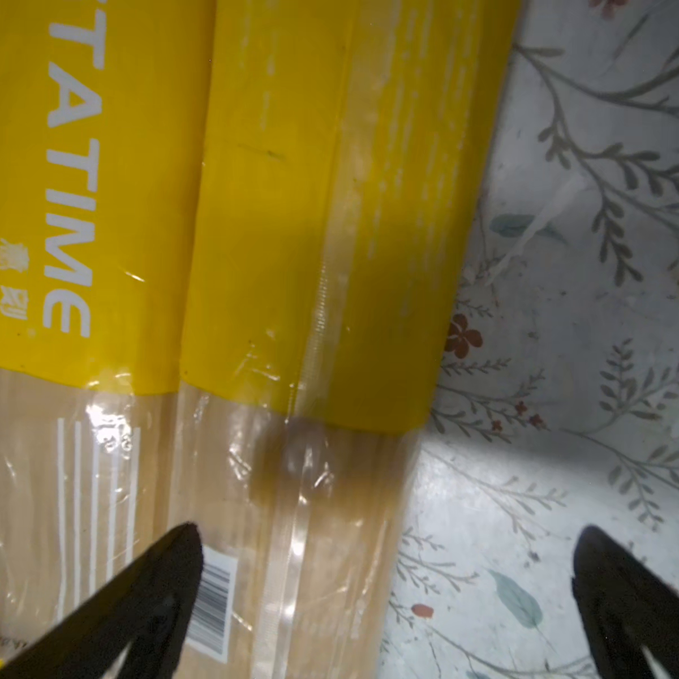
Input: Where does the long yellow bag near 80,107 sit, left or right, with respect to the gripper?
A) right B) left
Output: B
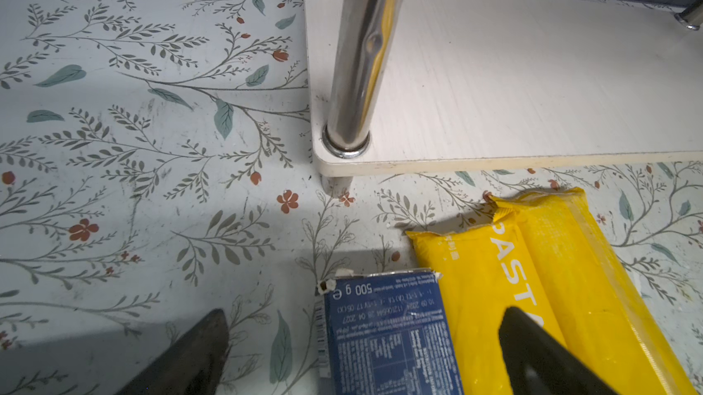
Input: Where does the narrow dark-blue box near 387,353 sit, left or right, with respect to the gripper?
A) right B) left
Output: A
